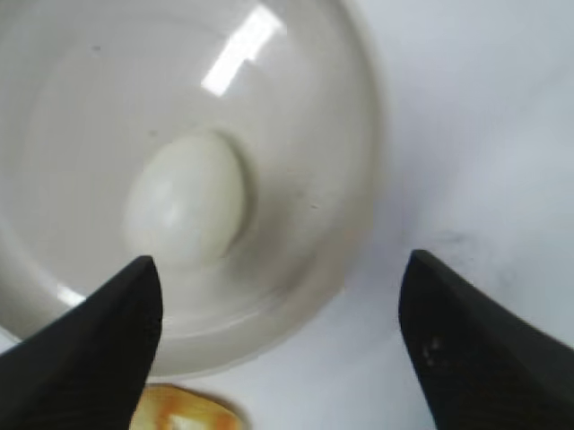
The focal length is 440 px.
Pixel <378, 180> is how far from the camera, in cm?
I'd say 19.5 cm.
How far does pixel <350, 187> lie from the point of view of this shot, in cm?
Estimated at 19.5 cm.
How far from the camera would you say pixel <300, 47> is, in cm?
The camera is 18.3 cm from pixel <300, 47>.
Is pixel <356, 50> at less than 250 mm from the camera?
Yes.
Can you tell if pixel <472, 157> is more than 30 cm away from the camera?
No.
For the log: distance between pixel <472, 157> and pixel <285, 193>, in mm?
About 82 mm.
